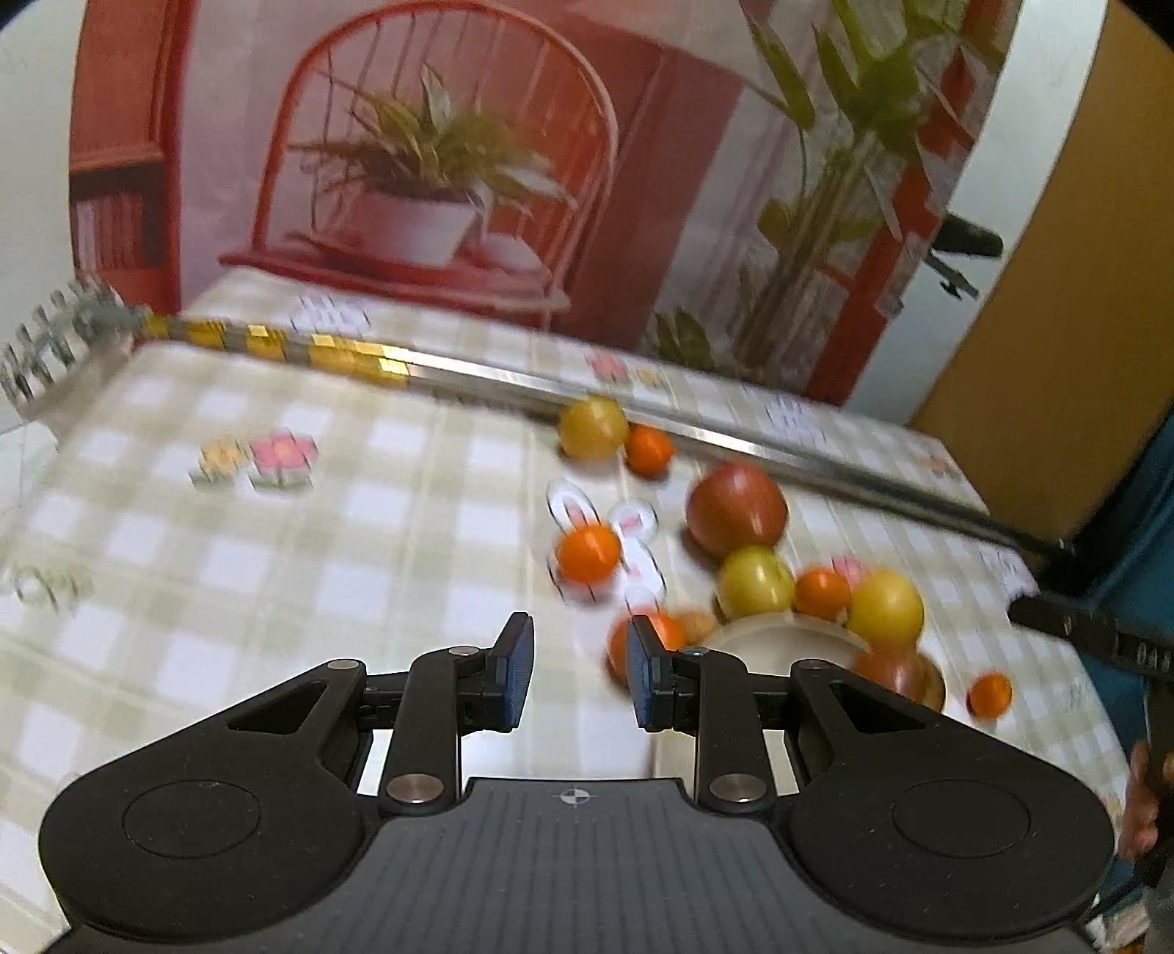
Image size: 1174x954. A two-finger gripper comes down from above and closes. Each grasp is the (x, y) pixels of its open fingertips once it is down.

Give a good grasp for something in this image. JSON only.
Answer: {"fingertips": [[963, 674], [997, 734]]}

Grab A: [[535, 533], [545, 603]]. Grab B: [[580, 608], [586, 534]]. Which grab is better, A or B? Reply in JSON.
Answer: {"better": "B", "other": "slips"}

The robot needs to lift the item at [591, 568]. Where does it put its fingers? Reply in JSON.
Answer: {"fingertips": [[567, 523], [569, 618]]}

